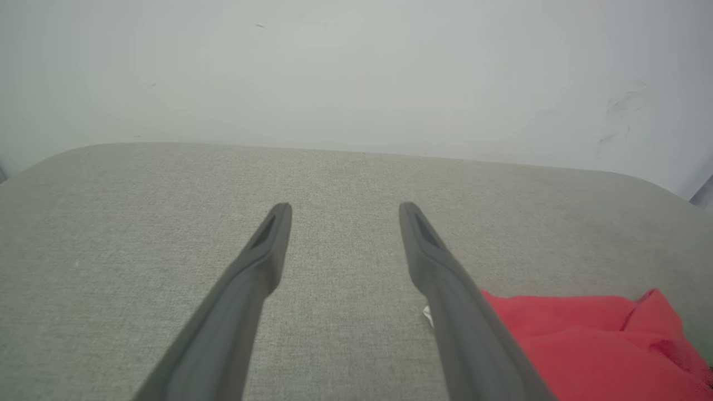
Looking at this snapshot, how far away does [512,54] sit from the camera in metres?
0.554

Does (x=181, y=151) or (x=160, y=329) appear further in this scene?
(x=181, y=151)

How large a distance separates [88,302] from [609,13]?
2.956 feet

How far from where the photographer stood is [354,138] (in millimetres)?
616

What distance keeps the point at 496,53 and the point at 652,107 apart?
47.6 centimetres

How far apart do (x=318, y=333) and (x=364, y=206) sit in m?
0.151

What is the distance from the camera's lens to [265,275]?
8.1cm

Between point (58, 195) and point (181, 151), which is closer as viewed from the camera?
point (58, 195)

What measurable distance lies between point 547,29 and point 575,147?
1.052 ft

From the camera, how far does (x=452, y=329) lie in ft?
0.199

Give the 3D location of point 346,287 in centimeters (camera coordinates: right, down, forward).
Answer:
(-0.7, 7.7, 21.7)

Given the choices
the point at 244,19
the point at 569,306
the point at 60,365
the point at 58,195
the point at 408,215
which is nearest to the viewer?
the point at 408,215

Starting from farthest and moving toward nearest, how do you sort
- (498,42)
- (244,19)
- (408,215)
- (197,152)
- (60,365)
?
(498,42) → (244,19) → (197,152) → (60,365) → (408,215)

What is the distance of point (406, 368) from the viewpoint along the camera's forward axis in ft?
0.573

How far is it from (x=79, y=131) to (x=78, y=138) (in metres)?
0.021

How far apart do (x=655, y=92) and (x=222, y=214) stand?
3.193ft

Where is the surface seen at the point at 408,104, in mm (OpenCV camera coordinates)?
(114, -183, 588)

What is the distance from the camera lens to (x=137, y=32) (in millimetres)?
469

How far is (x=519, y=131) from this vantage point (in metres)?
0.652

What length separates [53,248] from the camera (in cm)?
21.7

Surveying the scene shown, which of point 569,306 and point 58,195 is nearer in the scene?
point 569,306

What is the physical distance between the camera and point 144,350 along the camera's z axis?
0.163 metres

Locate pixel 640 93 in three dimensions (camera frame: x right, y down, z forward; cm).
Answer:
(68.9, -23.4, 62.6)
